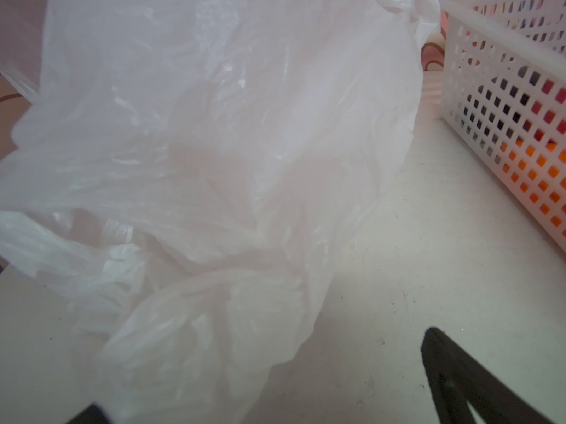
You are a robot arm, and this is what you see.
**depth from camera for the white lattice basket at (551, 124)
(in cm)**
15.7 centimetres

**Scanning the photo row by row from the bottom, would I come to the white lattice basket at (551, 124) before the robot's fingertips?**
No

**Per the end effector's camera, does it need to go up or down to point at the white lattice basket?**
Up

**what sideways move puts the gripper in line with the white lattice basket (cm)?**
16.4 centimetres to the right

